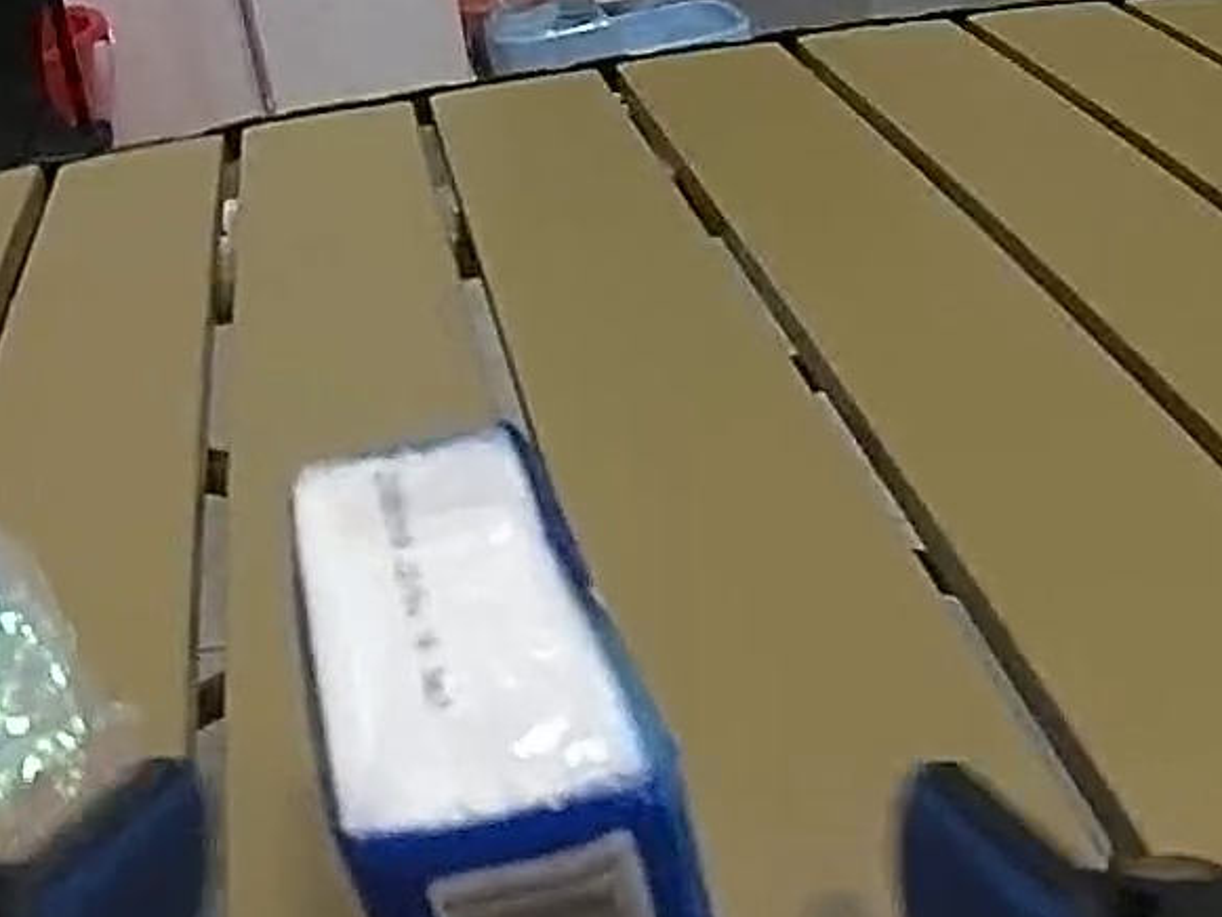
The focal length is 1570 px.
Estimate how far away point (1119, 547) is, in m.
0.245
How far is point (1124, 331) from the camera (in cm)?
30.6
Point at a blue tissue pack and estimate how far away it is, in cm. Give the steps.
Location: (501, 779)
Edges: (353, 878), (683, 805)
Span in the image = √((683 − 353)² + (878 − 805)²) = 338 px
Physical span ≈ 2.2 cm
Depth = focal length × physical span / span in the image = 1570 × 2.2 / 338 = 10.2 cm
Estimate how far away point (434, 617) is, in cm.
11.8
